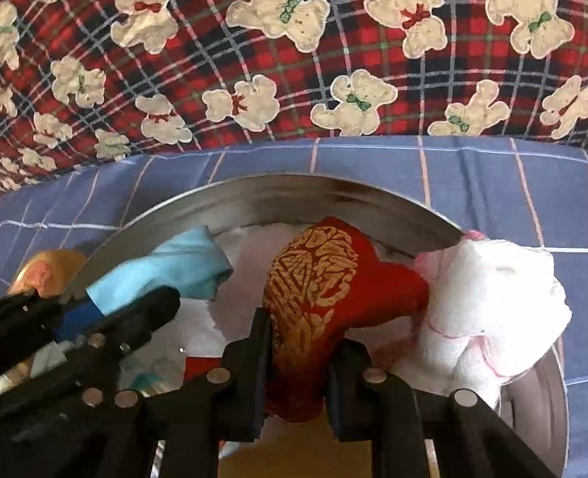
Q1. How far does the spot at (385, 21) lie from the point of view of this shot?
A1. 16.6 cm

Q2. I need to know: is the spot at (489, 36) nearer the camera than the spot at (362, 382) is? Reply YES or NO.
A2. NO

Q3. Which object lies further away from the lens, the spot at (424, 414) or the spot at (236, 134)?
A3. the spot at (236, 134)

Q4. What's the depth to the spot at (123, 159)?
A4. 31.8 cm

Q5. Quick one: depth of the spot at (446, 74)?
A5. 19.0 cm

